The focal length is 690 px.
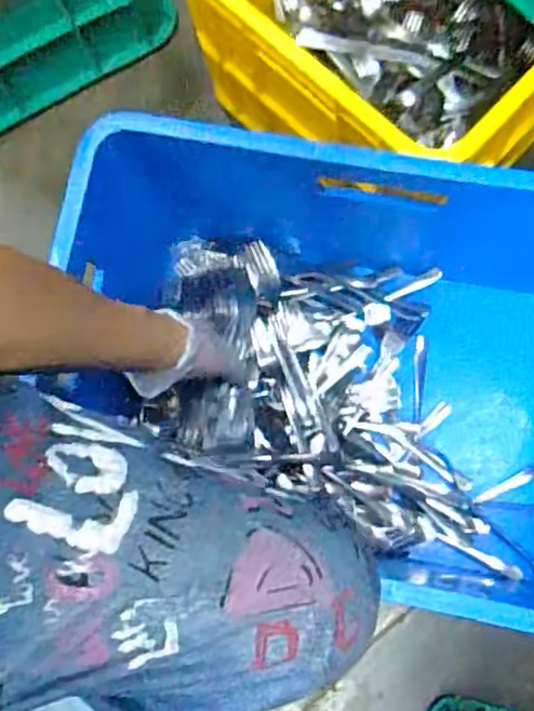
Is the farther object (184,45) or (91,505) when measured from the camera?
(184,45)

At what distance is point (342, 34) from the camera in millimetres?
793

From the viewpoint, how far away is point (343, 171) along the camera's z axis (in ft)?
1.910

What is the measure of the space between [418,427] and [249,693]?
0.422m

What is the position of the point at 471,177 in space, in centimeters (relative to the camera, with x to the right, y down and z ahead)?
(17.0, -14.5, 55.7)

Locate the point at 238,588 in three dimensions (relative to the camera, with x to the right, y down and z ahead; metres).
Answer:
(-0.014, 0.125, 0.369)

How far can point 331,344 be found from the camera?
0.760 meters

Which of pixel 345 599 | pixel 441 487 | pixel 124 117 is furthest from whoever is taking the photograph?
pixel 441 487

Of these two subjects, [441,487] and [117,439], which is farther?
[441,487]

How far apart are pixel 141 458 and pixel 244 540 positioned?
7.6cm

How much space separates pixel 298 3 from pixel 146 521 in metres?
0.665

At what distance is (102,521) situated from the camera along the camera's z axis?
1.201ft

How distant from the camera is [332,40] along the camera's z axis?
794 mm

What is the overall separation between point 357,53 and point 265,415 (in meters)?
0.425

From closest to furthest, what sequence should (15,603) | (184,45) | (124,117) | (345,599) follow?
(15,603) → (345,599) → (124,117) → (184,45)

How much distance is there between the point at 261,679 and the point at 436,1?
74.3 centimetres

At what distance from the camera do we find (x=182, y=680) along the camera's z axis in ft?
1.215

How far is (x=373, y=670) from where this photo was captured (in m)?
0.721

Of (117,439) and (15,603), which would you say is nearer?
(15,603)

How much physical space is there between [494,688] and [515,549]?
152 mm

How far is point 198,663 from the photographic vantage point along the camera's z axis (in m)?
0.367

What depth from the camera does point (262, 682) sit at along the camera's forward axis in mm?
378

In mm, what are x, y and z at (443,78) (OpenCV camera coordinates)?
(203, -314, 775)
